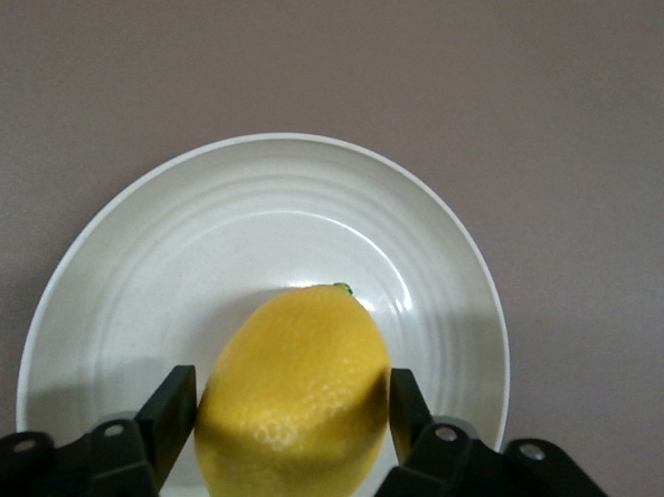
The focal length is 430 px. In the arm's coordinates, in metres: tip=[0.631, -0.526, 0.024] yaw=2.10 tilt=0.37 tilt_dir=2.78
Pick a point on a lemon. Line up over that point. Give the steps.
Lemon: pixel (292, 412)
Spot straight below the gripper: (292, 397)
Offset right in the picture ~ -0.009 m
Offset up in the picture ~ 0.005 m, after correcting for the viewing angle (in raw pixels, the point is below the landing spot)
Picture right, in the arm's axes = (cos(yaw), sin(yaw)) = (cos(2.10), sin(2.10)) = (-0.505, 0.863)
Picture up, in the arm's axes = (-sin(yaw), cos(yaw)) = (-0.863, -0.505)
Move = offset right * picture right + offset up * picture up = -0.009 * (-0.505, 0.863) + 0.005 * (-0.863, -0.505) = (0.000, -0.010) m
New position = tip + move = (0.631, -0.526) + (0.000, -0.010) = (0.631, -0.536) m
Distance to move = sqrt(0.000**2 + (-0.010)**2) = 0.010 m
Already lined up (within 0.02 m)? 0.010 < 0.02, so yes
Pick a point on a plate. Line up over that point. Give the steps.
Plate: pixel (245, 218)
Spot straight below the gripper: (292, 397)
Offset right in the picture ~ -0.016 m
Offset up in the picture ~ 0.072 m
Picture right, in the arm's axes = (cos(yaw), sin(yaw)) = (cos(2.10), sin(2.10)) = (-0.505, 0.863)
Picture up, in the arm's axes = (-sin(yaw), cos(yaw)) = (-0.863, -0.505)
Move = offset right * picture right + offset up * picture up = -0.016 * (-0.505, 0.863) + 0.072 * (-0.863, -0.505) = (-0.054, -0.050) m
New position = tip + move = (0.631, -0.526) + (-0.054, -0.050) = (0.577, -0.576) m
Distance to move = sqrt((-0.054)**2 + (-0.050)**2) = 0.074 m
Already lined up (within 0.02 m)? 0.074 >= 0.02, so no
